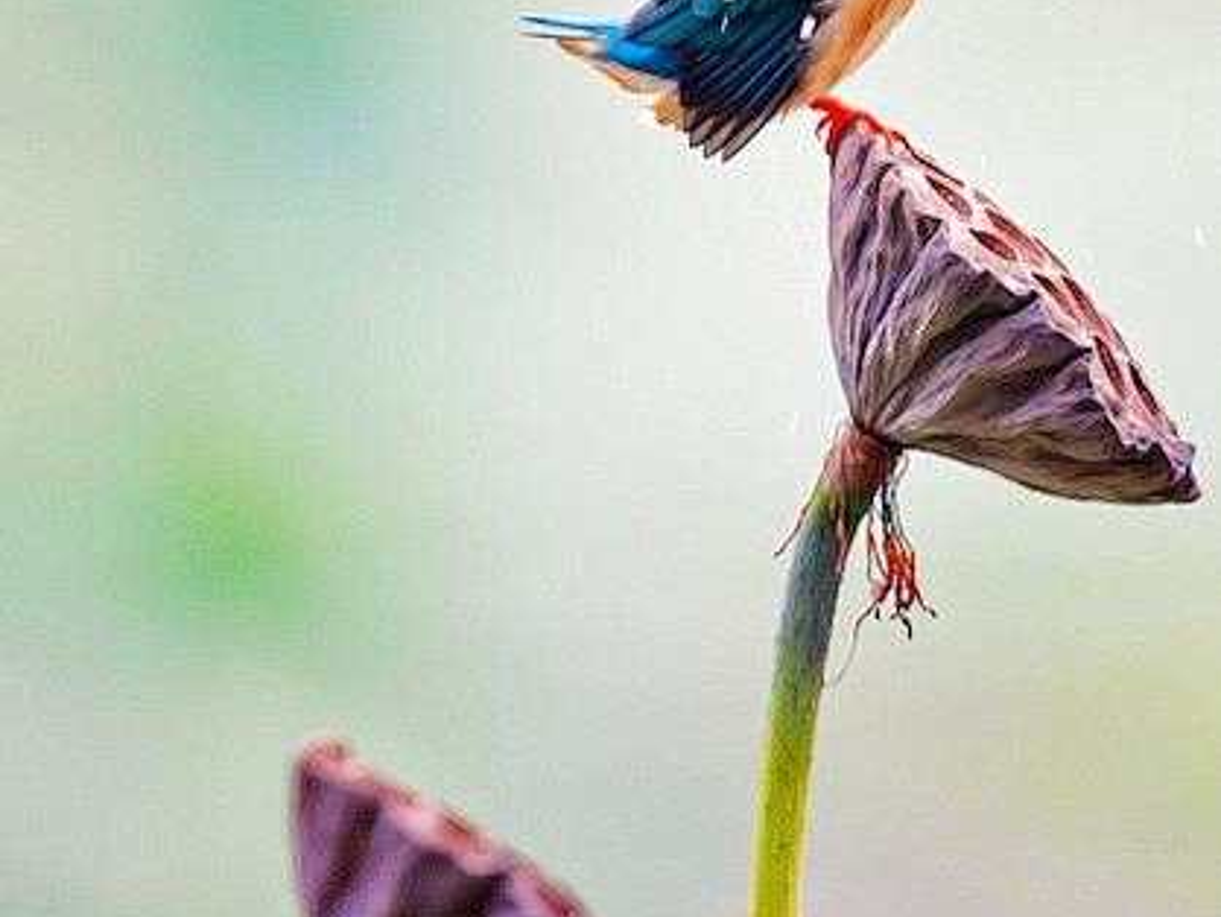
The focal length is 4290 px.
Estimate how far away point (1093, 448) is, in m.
0.73
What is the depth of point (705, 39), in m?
0.89
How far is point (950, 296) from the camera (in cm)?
73.0
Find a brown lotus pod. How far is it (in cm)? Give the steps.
Position in the image: (980, 334)
Opposite edges: (825, 112), (1146, 503)
Size in pixels = √((1146 - 825)² + (503 - 112)²) = 506 px
Actual size ≈ 8.7 cm
Depth = focal length × actual size / size in pixels = 4290 × 8.7 / 506 = 73.8 cm
